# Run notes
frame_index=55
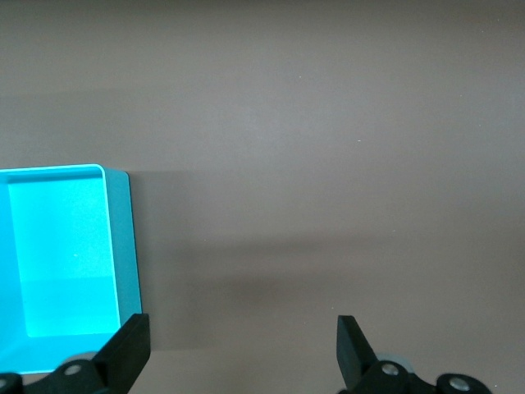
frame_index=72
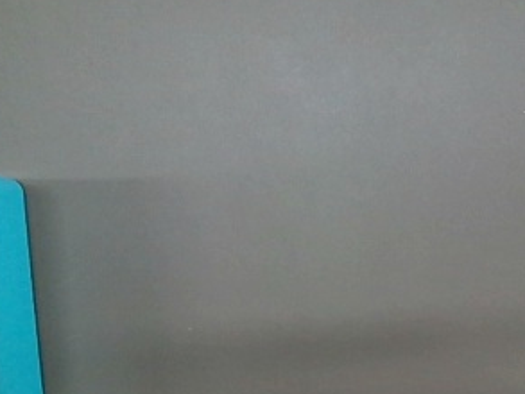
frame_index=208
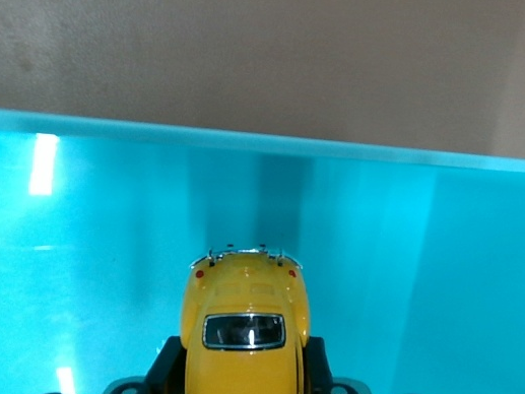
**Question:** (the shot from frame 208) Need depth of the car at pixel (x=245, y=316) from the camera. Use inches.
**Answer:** 4.8 inches

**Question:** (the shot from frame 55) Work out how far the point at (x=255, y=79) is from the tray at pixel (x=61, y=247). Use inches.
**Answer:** 18.2 inches

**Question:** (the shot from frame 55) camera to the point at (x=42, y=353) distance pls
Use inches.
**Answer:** 21.3 inches

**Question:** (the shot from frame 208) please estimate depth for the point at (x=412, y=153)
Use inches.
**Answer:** 5.4 inches

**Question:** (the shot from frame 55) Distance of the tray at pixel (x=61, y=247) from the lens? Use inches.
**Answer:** 22.7 inches

